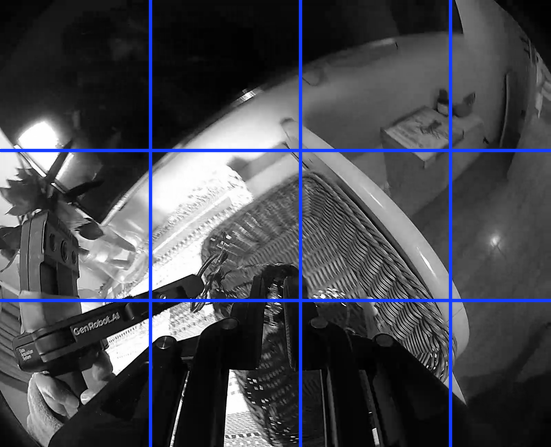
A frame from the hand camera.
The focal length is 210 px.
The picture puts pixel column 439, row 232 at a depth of 820 mm.
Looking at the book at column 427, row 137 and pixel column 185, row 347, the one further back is the book at column 427, row 137.
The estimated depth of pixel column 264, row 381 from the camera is 183 mm.
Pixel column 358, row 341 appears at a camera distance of 77 mm.
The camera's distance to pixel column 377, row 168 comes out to 607 mm.
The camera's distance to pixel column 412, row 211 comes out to 903 mm.
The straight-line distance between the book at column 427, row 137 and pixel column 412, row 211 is 577 mm.
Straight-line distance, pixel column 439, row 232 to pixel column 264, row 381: 1061 mm.
